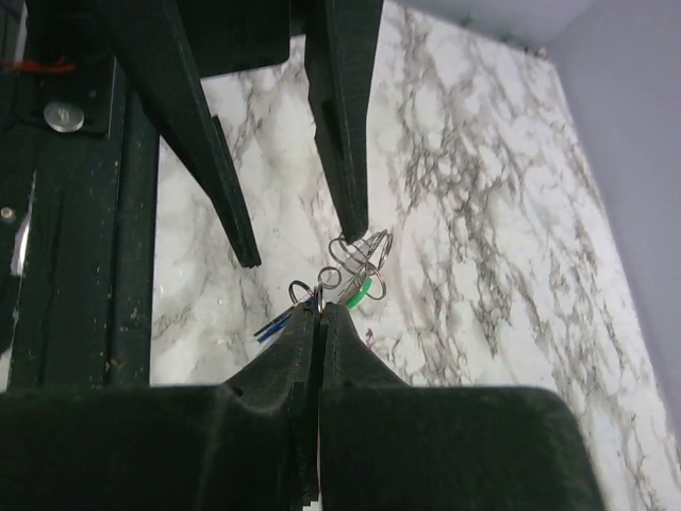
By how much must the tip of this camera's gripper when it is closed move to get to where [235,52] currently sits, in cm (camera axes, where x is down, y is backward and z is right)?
(-9.7, -0.7, -3.5)

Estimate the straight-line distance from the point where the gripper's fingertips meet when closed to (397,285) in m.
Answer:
0.330

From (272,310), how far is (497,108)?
516 millimetres

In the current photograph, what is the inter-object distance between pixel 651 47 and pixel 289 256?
0.702 m

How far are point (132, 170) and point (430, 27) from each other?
0.528m

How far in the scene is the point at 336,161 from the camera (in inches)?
5.41

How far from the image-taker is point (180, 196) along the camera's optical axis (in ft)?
1.299

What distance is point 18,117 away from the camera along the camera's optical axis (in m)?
0.352

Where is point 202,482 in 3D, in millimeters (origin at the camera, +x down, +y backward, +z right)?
(18, -33, -11)

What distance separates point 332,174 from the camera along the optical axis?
0.148 metres

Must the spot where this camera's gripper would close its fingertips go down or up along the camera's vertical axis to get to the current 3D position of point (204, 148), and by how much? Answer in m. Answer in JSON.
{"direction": "up", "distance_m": 0.051}

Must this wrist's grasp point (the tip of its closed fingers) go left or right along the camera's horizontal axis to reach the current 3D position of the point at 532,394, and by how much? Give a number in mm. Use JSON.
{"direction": "right", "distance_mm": 21}

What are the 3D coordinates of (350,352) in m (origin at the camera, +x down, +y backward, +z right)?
(0.021, -0.095, 0.002)

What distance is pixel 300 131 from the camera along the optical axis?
1.589 feet

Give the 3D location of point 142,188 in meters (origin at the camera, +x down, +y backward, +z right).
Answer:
(-0.065, -0.389, -0.189)

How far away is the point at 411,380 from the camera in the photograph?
17.33 inches

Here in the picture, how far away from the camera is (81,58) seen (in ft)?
1.262

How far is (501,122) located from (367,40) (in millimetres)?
621

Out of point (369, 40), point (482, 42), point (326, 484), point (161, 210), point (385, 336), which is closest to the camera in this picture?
point (326, 484)

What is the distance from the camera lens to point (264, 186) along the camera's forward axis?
43.9 centimetres

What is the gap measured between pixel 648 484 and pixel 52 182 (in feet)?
2.529

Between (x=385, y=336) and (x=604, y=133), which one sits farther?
(x=604, y=133)

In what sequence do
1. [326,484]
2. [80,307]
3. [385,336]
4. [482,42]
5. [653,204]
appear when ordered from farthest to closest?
[482,42] > [653,204] > [385,336] > [80,307] > [326,484]

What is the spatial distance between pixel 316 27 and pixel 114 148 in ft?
1.093

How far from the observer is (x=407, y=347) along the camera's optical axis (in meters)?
0.451

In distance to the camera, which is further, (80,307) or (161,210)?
(161,210)

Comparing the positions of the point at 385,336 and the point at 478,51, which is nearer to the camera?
the point at 385,336
